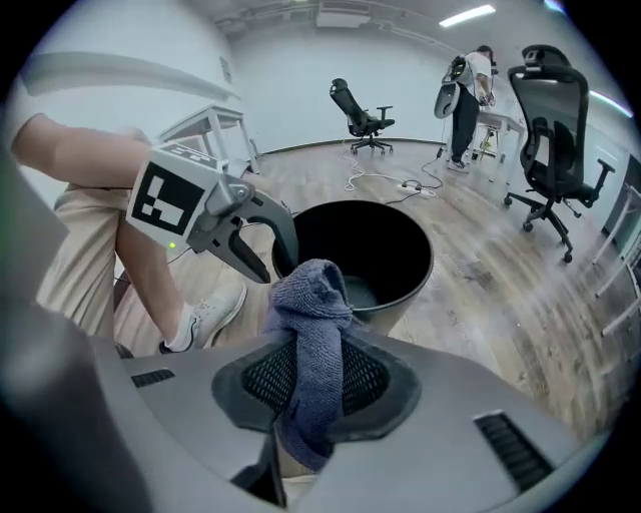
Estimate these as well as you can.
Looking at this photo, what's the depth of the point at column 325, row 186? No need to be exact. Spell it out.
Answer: One thousand sixty-six millimetres
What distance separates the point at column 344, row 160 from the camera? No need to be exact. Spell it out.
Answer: One thousand six hundred forty-five millimetres
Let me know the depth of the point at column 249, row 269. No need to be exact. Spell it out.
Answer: One hundred ninety millimetres
